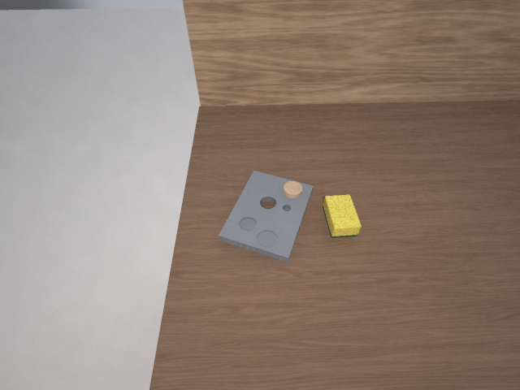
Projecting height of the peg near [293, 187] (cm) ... 1.2
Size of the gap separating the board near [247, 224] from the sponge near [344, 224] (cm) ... 3.3
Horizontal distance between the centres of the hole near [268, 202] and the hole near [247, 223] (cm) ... 7.1
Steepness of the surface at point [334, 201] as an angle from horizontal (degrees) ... 0
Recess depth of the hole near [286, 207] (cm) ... 1.1
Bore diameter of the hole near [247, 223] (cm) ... 3.5
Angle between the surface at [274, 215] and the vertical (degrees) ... 90
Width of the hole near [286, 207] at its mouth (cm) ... 1.7
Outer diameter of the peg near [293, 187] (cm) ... 4.2
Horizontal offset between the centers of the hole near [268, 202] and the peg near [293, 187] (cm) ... 6.5
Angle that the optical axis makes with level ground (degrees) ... 49
